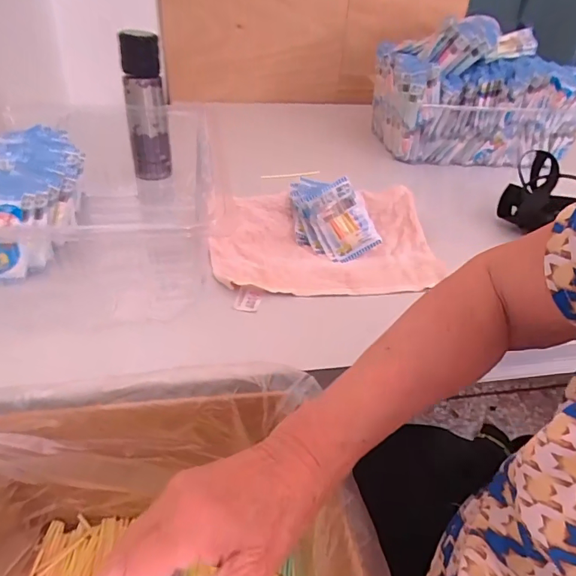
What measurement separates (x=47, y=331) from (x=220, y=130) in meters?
1.08

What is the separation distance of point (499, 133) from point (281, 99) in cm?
93.5

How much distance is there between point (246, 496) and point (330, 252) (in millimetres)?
407

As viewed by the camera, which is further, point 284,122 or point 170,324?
point 284,122

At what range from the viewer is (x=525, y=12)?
7.097ft

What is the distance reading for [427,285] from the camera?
0.56 m

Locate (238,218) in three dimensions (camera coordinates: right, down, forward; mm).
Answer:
(-69, -97, 609)

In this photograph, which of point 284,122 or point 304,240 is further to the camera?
point 284,122

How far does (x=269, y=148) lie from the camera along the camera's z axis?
139.6cm

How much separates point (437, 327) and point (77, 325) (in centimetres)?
38.1

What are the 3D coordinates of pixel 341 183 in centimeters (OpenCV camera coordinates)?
(7.2, -14.1, 58.5)

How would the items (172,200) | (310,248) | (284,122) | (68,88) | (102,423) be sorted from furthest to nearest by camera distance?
(284,122) → (68,88) → (172,200) → (310,248) → (102,423)

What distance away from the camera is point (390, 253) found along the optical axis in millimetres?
608

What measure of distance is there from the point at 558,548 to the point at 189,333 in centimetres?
37.3

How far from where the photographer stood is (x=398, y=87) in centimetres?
88.7

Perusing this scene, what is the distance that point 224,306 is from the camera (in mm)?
503

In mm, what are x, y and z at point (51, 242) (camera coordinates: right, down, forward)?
(-291, -56, 535)

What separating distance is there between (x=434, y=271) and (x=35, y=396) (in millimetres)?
475

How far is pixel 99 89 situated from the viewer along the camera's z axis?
1150 mm

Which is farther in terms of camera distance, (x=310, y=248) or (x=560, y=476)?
(x=310, y=248)

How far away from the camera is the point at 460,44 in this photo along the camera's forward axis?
33.81 inches

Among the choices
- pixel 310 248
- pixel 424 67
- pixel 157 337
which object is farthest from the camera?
pixel 424 67

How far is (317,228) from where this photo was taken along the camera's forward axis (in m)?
0.60
